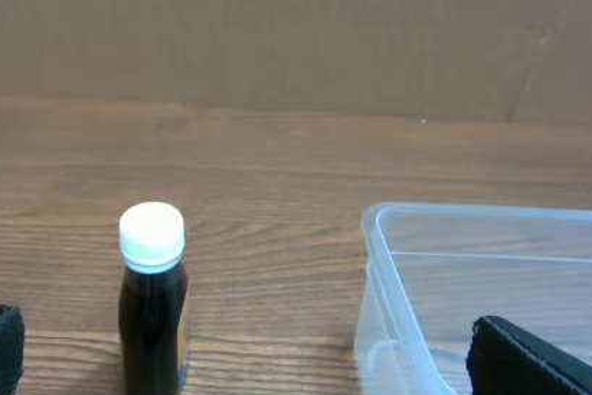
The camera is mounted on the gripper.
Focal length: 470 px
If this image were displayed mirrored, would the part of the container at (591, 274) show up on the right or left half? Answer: left
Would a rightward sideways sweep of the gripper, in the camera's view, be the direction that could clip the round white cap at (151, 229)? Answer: no
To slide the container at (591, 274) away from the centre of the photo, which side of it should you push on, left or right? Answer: left
